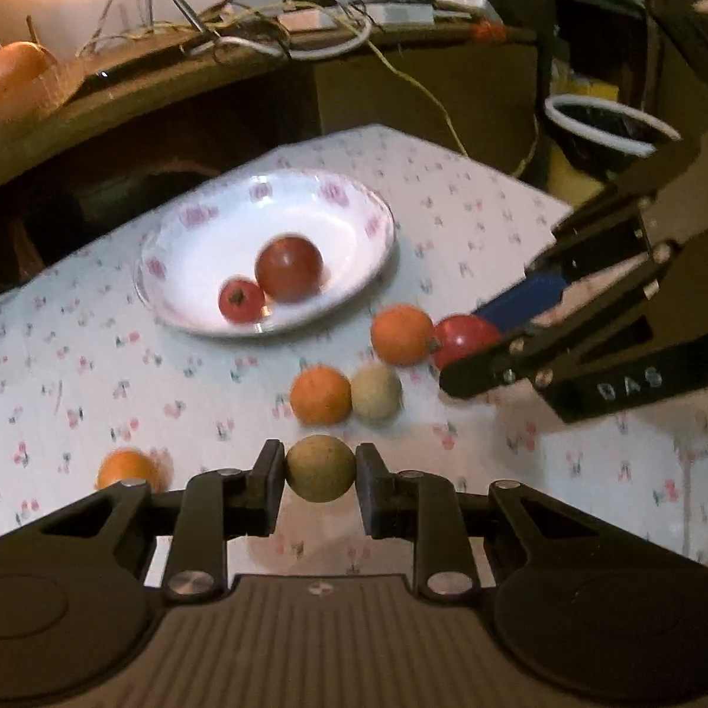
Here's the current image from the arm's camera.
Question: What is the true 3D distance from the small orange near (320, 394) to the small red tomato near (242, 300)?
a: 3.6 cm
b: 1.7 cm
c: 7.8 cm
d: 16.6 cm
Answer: c: 7.8 cm

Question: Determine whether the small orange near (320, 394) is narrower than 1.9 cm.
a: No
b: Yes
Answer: a: No

